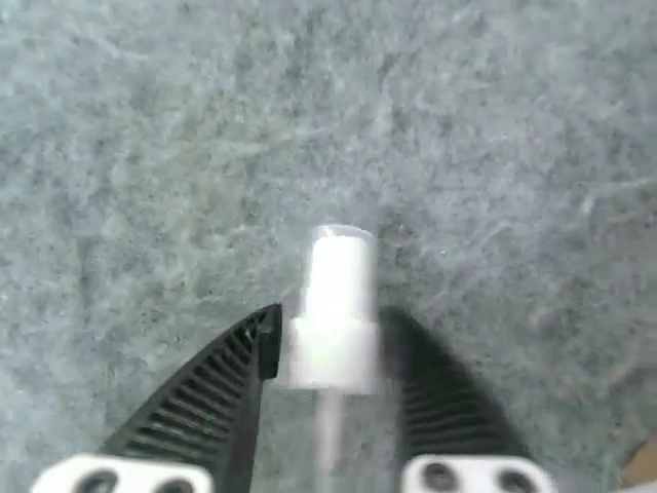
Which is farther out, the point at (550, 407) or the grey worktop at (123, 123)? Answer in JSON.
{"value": "grey worktop at (123, 123)"}

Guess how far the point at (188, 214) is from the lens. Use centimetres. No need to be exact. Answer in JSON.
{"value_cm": 17}

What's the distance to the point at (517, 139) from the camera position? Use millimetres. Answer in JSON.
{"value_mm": 166}

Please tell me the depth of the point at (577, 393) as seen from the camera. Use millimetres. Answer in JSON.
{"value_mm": 145}

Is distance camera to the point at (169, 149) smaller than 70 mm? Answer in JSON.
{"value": false}

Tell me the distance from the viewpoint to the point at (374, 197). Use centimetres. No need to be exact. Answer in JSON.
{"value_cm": 17}

